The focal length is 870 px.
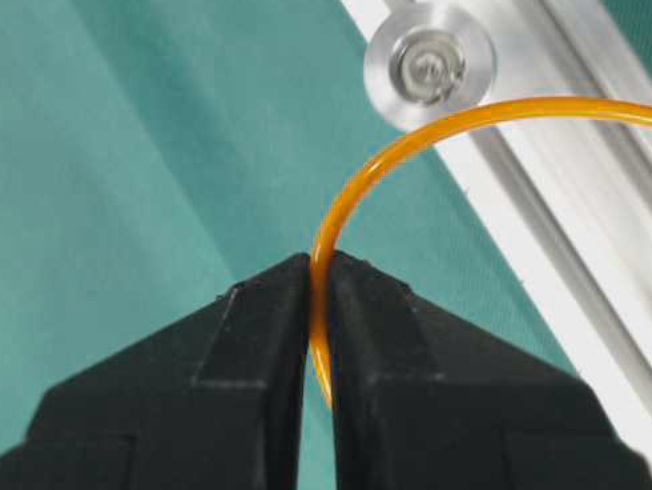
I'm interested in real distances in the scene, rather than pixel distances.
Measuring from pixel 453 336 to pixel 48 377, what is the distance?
272 mm

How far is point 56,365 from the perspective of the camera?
0.337 m

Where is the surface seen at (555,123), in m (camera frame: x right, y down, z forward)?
(0.065, -0.035, 0.245)

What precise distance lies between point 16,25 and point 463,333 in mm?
274

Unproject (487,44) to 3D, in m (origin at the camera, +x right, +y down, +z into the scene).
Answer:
(0.039, -0.048, 0.208)

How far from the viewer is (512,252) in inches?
9.93

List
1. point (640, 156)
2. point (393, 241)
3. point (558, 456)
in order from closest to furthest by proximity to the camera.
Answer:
point (558, 456)
point (640, 156)
point (393, 241)

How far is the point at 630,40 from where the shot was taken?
26.0cm

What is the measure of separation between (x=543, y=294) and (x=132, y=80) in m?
0.163

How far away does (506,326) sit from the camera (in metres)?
0.283

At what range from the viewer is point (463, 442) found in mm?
75

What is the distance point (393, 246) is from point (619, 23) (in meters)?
0.099

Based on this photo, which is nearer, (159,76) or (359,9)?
(359,9)

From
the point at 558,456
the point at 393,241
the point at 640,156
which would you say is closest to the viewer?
the point at 558,456

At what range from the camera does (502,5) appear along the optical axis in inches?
9.70

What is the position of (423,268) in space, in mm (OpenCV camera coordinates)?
(33, 8, 288)

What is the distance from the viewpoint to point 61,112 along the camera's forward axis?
322 millimetres

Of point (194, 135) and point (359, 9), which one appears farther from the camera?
point (194, 135)

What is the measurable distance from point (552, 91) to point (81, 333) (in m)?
0.196

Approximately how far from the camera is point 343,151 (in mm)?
291

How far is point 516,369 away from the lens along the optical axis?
0.288ft

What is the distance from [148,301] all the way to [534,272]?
145 millimetres

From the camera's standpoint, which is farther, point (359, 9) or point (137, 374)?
point (359, 9)
